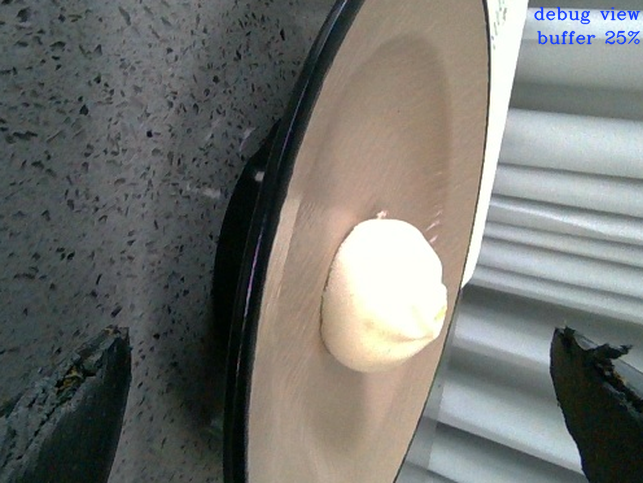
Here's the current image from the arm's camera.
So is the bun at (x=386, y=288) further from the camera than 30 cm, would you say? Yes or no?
No.

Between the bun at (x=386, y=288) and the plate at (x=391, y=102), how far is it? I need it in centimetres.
Approximately 7.4 cm.

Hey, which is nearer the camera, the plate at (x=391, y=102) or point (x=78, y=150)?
Point (x=78, y=150).

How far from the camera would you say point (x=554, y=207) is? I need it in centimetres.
Approximately 58.8 cm.

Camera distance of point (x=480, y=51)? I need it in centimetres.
Approximately 22.0 cm.

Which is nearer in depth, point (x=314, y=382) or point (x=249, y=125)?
Point (x=249, y=125).

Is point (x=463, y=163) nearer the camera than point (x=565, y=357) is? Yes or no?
No.

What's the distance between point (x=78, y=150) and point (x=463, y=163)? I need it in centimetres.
Approximately 19.8 cm.

